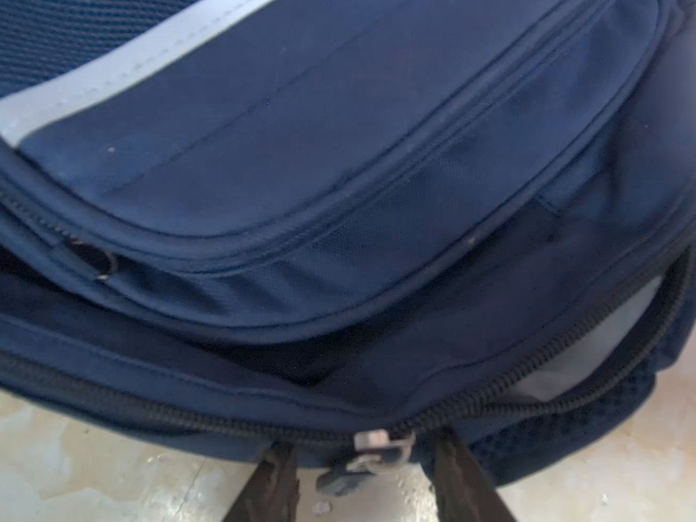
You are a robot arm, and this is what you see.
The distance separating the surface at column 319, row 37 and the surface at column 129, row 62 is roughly 0.05 m.
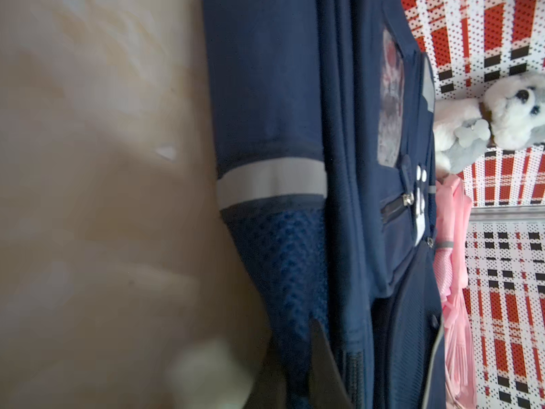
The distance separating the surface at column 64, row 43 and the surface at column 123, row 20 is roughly 0.02 m.
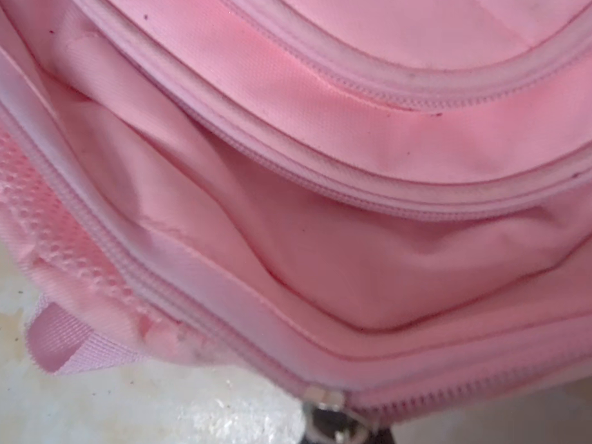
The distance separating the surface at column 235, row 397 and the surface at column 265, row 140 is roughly 0.10 m.
